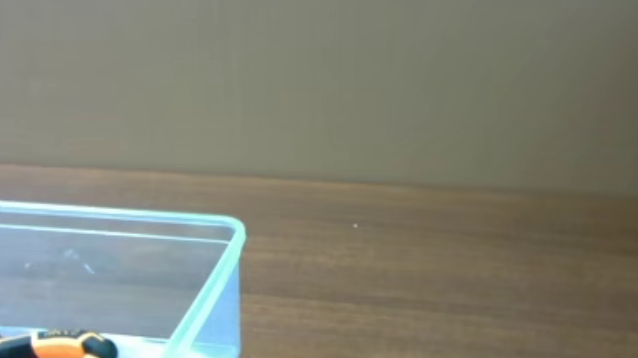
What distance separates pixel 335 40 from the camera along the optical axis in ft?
1.865

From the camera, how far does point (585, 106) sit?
0.543 meters

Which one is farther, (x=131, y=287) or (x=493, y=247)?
(x=493, y=247)

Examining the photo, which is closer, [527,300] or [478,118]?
[527,300]

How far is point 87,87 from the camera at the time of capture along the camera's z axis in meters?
0.653

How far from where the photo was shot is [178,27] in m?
0.601

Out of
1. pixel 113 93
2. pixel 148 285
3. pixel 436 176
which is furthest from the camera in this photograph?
pixel 113 93

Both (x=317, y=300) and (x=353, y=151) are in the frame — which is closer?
(x=317, y=300)

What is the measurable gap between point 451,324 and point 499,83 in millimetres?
277

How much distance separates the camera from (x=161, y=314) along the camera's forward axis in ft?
1.234

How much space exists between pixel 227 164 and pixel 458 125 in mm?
274

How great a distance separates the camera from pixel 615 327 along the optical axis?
0.379m

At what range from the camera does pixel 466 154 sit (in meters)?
0.588

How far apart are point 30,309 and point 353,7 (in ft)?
1.272

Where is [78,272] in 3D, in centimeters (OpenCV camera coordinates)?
(-16.0, 6.3, 37.8)

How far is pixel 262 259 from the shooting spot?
19.16 inches

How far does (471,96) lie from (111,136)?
16.69 inches

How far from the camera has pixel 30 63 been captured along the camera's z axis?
0.657 metres

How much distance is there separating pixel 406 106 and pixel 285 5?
163 millimetres

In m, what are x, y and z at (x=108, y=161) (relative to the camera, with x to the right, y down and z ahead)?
(-0.254, -0.020, 0.689)

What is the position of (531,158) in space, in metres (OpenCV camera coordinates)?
(0.235, -0.023, 0.574)

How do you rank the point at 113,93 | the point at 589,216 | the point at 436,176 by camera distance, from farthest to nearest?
the point at 113,93, the point at 436,176, the point at 589,216

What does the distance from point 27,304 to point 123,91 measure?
0.313 meters
